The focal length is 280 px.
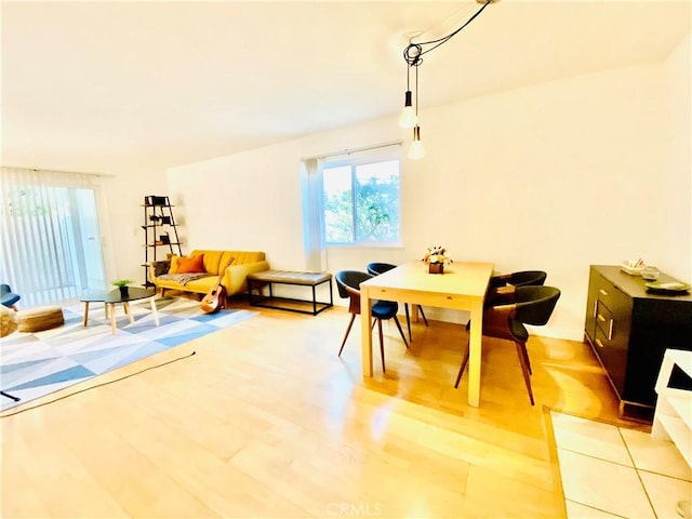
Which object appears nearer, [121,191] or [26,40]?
[26,40]

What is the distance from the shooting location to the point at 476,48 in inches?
82.0

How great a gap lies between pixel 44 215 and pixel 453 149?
646cm

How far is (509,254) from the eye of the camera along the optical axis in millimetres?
2979

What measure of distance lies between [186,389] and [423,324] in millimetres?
2459

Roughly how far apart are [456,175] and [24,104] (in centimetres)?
429

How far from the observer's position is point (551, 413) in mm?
1793

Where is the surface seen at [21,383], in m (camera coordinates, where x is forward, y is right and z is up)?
(2.30, -2.66, -1.01)

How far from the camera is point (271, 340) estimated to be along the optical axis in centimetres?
307

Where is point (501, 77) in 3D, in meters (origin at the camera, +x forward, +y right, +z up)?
(2.53, 1.40, 1.64)

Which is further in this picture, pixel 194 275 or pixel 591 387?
pixel 194 275

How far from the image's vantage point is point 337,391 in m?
2.09

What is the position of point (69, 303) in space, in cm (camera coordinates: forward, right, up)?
(482, -474, -75)

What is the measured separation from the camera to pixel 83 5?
60.8 inches

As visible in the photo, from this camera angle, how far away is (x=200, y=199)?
18.1ft

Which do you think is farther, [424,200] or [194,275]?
[194,275]

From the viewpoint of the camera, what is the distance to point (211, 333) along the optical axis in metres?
3.29

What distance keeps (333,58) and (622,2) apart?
179 cm

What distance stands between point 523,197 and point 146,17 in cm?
331

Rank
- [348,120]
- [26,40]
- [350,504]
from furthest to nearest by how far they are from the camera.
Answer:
[348,120] → [26,40] → [350,504]

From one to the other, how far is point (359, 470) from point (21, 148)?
18.5 ft

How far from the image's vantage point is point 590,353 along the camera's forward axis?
2.55m

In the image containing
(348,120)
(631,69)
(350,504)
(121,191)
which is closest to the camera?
(350,504)
